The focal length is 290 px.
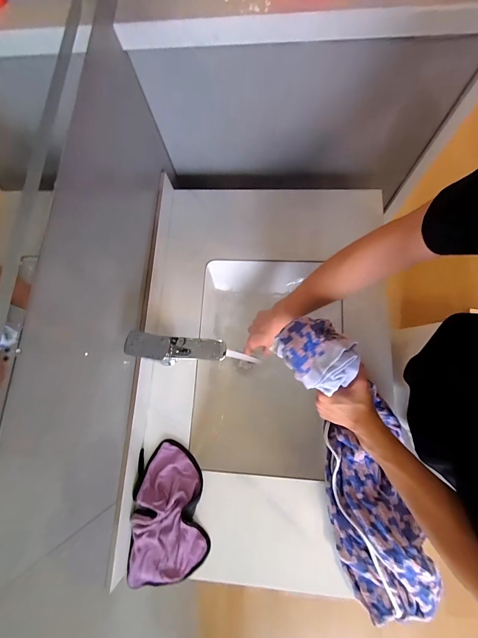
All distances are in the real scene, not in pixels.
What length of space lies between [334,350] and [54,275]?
0.61 m

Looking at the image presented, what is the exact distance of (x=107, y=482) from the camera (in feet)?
1.65

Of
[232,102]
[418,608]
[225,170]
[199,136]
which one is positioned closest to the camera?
[418,608]

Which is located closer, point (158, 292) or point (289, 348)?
point (289, 348)

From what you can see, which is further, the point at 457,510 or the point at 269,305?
the point at 269,305

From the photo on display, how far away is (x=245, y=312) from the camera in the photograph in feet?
2.41

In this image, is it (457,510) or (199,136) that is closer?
(457,510)

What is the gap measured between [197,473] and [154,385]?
0.636ft

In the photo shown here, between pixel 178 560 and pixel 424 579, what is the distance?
397 millimetres

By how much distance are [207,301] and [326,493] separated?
46.2cm

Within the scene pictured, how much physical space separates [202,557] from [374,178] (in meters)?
0.88

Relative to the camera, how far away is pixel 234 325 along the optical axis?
28.75 inches

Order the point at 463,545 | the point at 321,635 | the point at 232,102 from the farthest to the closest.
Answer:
the point at 321,635 → the point at 232,102 → the point at 463,545

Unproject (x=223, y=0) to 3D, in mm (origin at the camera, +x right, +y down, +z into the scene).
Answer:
(-24, -494, 457)

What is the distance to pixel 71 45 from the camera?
1.504 feet

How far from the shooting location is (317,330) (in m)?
0.46

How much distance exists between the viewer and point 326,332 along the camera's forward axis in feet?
1.56

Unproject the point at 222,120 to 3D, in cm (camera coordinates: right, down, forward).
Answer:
(-3.4, -41.7, 61.8)

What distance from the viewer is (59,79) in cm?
52.6

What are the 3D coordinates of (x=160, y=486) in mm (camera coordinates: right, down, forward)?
(-148, 317, 556)

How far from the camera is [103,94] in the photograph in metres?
0.52

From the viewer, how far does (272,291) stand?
0.73 m

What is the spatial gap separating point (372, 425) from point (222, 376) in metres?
0.34
